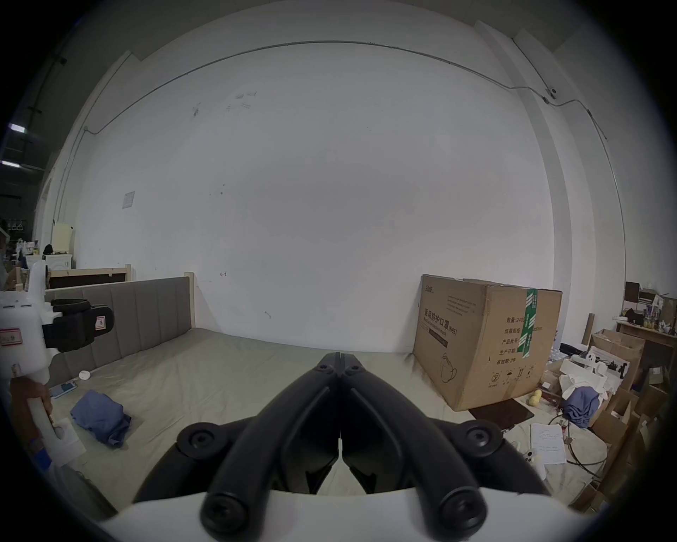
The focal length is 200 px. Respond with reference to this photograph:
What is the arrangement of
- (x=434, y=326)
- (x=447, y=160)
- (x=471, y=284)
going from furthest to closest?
(x=447, y=160) > (x=434, y=326) > (x=471, y=284)

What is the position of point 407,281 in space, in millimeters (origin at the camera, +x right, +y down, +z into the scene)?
(413, 59, 1145)

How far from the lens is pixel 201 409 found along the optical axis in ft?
1.48

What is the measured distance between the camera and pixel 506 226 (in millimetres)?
1089

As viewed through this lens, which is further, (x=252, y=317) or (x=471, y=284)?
(x=252, y=317)

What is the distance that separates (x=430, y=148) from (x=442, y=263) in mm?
773

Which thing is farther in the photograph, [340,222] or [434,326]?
[340,222]

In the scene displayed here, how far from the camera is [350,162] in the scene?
112.5 centimetres

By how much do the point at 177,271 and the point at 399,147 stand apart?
178.5 centimetres

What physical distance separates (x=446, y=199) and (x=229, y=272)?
1467mm

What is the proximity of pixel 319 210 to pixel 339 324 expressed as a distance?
2.231 ft

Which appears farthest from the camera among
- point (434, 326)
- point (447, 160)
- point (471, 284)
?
point (447, 160)

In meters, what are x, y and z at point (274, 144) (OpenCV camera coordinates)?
(-0.426, -0.850, 1.134)

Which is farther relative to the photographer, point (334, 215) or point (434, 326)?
point (334, 215)

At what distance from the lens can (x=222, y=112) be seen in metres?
1.13

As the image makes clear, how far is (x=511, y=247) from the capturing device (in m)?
1.09

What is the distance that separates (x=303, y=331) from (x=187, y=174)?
4.823ft

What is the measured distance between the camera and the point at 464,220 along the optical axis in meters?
1.11

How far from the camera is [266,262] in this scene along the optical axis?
3.812ft

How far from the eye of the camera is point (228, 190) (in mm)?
1151

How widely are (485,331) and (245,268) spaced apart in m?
1.27

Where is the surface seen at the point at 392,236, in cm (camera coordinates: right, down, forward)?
(31.8, -20.4, 113.5)

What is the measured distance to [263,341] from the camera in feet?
3.75
